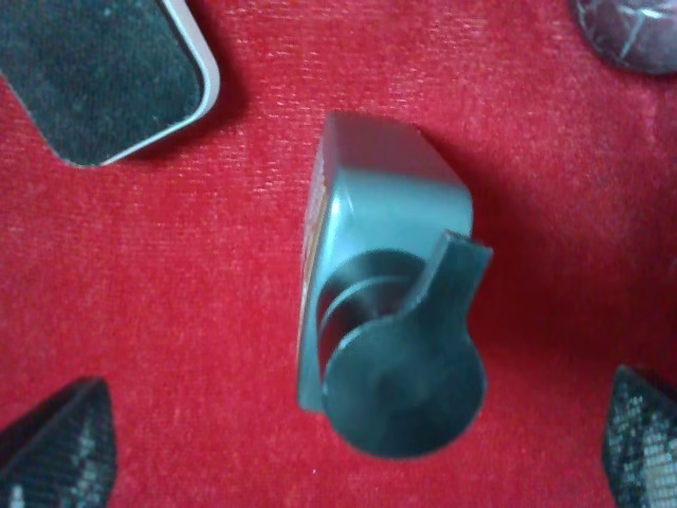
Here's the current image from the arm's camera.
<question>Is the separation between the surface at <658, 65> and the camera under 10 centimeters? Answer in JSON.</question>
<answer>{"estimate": false}</answer>
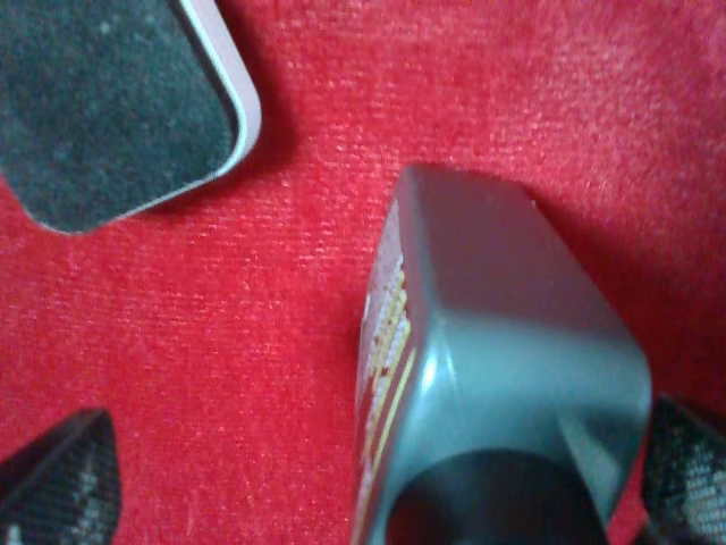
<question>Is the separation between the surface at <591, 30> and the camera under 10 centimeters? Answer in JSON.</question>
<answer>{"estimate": false}</answer>
